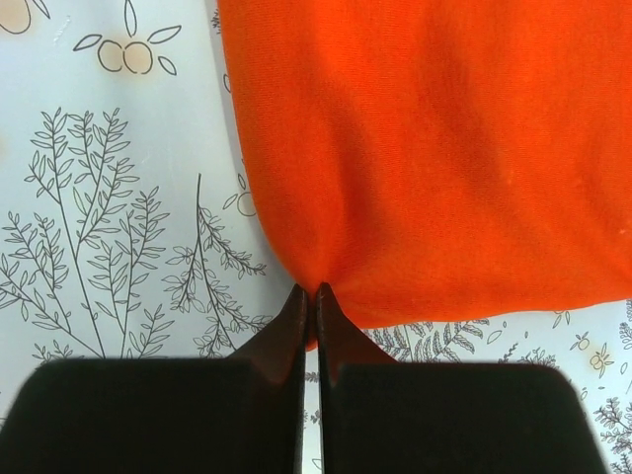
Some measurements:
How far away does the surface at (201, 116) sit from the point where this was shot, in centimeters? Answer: approx. 13.0 centimeters
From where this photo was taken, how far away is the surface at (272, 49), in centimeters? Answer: approx. 12.3 centimeters
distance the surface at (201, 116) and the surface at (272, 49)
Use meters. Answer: approx. 0.032 meters
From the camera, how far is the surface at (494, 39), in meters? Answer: approx. 0.132 meters
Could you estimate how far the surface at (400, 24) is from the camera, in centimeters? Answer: approx. 12.7 centimeters
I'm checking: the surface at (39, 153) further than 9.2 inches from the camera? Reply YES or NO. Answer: NO
